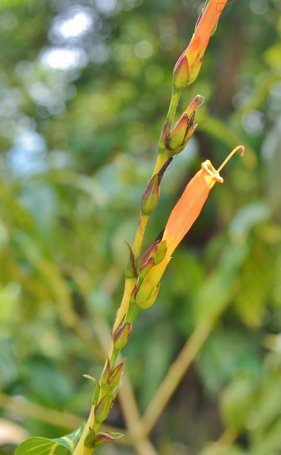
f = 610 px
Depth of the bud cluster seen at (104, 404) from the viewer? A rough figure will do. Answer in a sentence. The estimated depth of the bud cluster seen at (104, 404) from the camera is 160mm.
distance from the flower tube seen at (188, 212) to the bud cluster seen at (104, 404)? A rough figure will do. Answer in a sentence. The distance of the flower tube seen at (188, 212) from the bud cluster seen at (104, 404) is about 58mm.
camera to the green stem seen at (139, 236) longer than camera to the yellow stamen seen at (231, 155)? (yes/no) no
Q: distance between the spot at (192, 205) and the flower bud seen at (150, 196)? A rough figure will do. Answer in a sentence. From the spot at (192, 205) to the flower bud seen at (150, 196) it is 16mm.
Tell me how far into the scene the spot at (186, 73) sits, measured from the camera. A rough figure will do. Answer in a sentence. The spot at (186, 73) appears at a camera distance of 168mm.
